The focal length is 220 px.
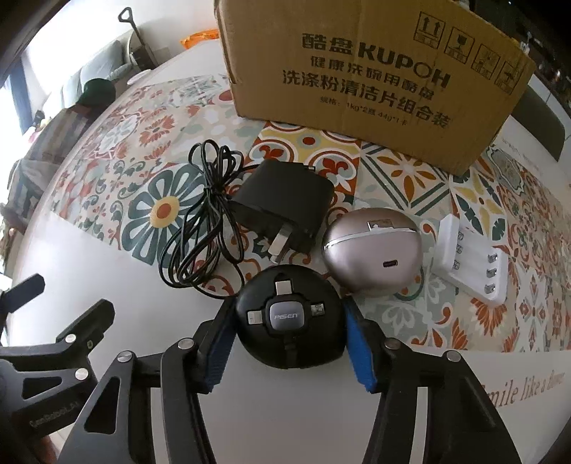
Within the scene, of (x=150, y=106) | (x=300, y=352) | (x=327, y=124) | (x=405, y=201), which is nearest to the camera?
(x=300, y=352)

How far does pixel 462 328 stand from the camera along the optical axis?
0.11m

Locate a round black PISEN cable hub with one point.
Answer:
(288, 319)

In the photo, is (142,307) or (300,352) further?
(142,307)

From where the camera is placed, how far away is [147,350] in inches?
4.45

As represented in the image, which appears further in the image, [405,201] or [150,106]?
[150,106]

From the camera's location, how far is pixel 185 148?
180 millimetres

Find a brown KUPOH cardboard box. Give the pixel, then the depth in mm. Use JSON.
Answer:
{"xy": [375, 79], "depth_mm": 114}

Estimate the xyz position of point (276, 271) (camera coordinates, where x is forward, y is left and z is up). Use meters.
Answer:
(0.109, 0.006, -0.013)

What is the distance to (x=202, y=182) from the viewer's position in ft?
0.53

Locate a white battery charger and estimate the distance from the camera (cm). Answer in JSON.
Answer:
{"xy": [471, 264], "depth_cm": 11.8}

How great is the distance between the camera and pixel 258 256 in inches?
5.41

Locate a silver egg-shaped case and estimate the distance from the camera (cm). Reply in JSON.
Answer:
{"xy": [375, 250], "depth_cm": 10.7}

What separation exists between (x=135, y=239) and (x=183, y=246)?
6.9 centimetres

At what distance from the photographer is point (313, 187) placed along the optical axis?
0.407ft

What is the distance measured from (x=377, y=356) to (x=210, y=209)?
0.12 meters

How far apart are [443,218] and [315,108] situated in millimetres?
140

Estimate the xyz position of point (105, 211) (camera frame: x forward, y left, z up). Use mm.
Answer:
(158, 180, 34)

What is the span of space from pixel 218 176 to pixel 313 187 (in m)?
0.06

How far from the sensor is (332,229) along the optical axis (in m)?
0.12

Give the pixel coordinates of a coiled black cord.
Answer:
[203, 228]

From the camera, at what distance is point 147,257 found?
138mm

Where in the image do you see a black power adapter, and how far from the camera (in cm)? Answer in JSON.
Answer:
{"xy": [282, 211], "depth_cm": 11.7}
